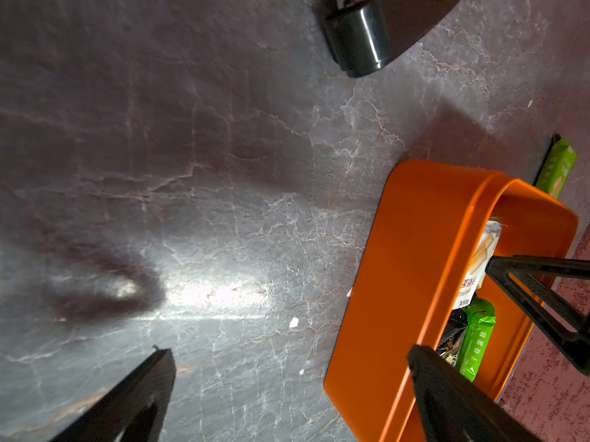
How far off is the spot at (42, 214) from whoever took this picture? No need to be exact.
8 cm.
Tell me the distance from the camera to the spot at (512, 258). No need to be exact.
20 cm.
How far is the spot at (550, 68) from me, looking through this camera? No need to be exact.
23 cm.
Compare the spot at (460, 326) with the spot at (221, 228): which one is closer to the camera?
The spot at (221, 228).
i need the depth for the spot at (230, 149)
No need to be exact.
11 cm.
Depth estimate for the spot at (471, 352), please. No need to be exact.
24 cm.
